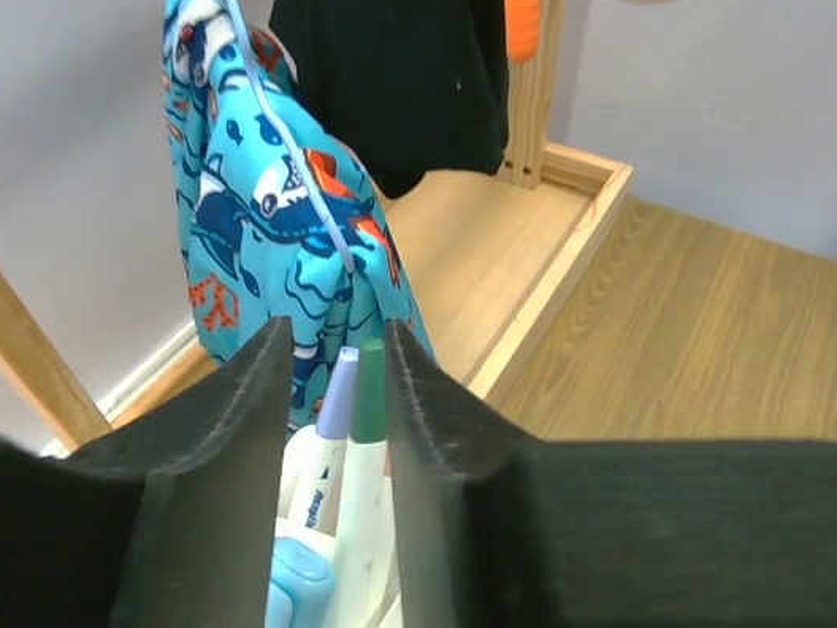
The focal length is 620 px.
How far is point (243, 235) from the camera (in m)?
0.26
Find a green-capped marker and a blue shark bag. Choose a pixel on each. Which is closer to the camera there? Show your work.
Green-capped marker: pixel (368, 402), depth ≈ 20.4 cm
Blue shark bag: pixel (262, 259), depth ≈ 25.5 cm
Depths: 20.4 < 25.5
Closer to the camera: green-capped marker
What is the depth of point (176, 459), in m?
0.07
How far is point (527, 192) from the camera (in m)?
0.71
